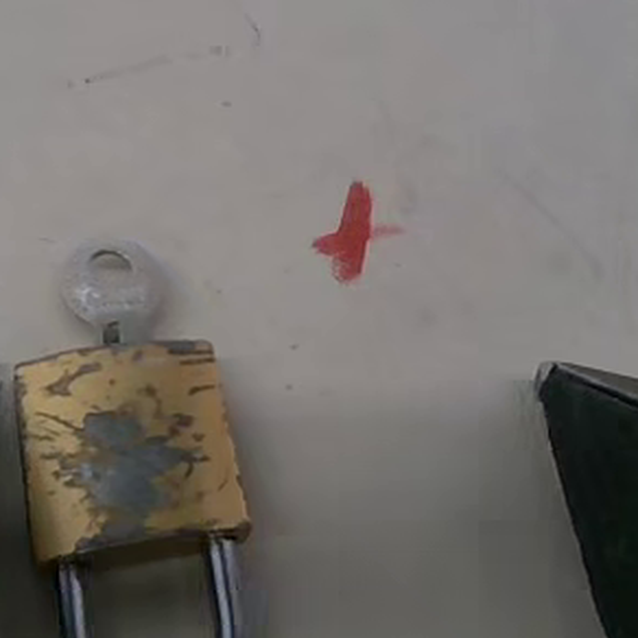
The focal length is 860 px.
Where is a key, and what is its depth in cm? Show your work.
Pixel: (105, 285)
Edges: (62, 293), (167, 293)
Size in the image = 167 − 62 = 105 px
Physical size ≈ 1.3 cm
Depth = focal length × physical size / size in the image = 860 × 1.3 / 105 = 10.6 cm
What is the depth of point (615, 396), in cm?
8.6
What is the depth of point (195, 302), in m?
0.111
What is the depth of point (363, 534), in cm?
10.0
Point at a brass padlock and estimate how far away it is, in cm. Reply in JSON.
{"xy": [132, 475], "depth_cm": 9.0}
